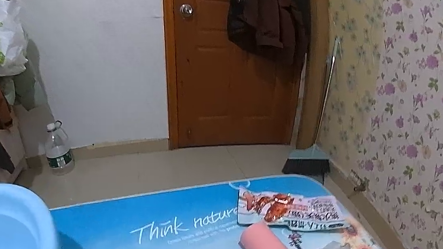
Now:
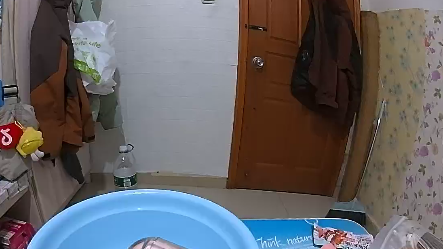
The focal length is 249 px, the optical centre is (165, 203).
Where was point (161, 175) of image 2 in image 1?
[97, 147]
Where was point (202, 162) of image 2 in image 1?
[139, 126]
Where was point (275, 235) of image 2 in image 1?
[177, 216]
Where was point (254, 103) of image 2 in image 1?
[186, 54]
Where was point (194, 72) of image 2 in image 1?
[115, 31]
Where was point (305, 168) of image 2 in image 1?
[255, 117]
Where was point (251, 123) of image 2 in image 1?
[186, 76]
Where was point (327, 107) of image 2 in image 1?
[271, 49]
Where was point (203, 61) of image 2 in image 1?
[124, 18]
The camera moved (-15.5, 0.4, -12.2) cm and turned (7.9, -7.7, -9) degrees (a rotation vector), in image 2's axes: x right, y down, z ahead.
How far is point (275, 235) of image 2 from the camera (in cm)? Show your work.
Same point in image 1: (177, 216)
Lens distortion: too large to triangulate
Depth by eye ≈ 43.0 cm
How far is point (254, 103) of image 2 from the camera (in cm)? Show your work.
Same point in image 1: (186, 54)
Lens distortion: too large to triangulate
Depth by eye ≈ 143.6 cm
